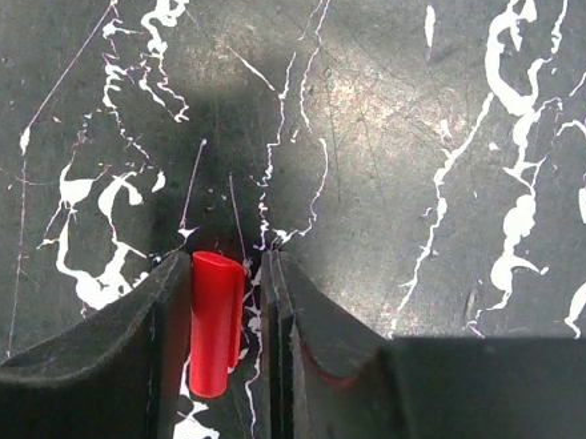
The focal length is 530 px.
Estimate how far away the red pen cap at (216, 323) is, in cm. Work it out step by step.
Actual span ~ 4.2 cm
Edge pixels: (215, 397), (218, 255)
Apparent span = sqrt((218 - 215)**2 + (397 - 255)**2) = 142 px
Depth = focal length * actual span / apparent span = 530 * 4.2 / 142 = 15.7 cm
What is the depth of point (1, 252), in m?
0.152
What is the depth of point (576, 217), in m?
0.150
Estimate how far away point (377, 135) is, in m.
0.146
